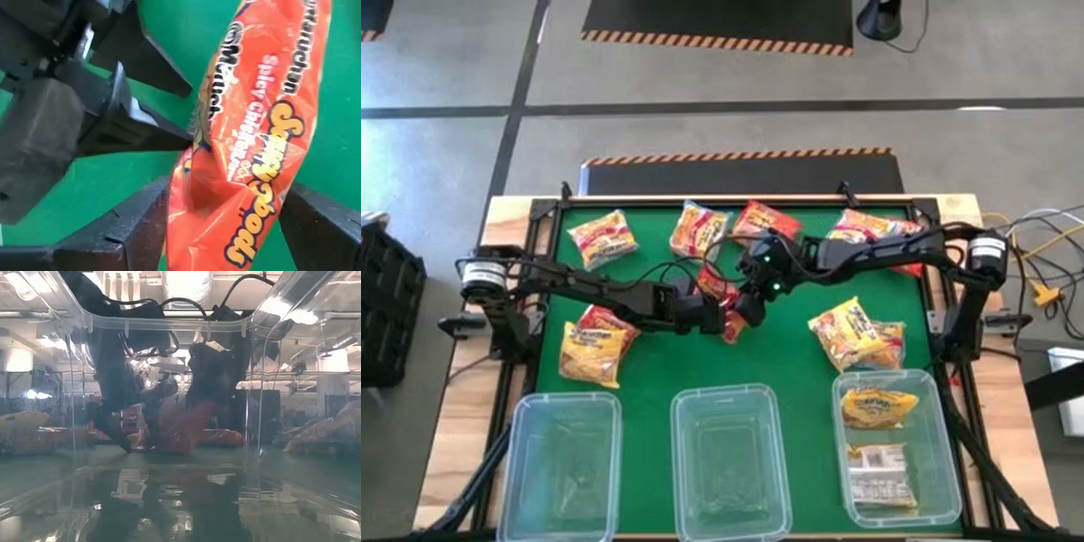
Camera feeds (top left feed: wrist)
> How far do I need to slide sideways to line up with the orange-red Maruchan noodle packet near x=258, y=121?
0.9 centimeters right.
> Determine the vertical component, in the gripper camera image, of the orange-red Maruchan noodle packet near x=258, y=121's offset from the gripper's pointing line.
Looks like 3.1 centimeters up.
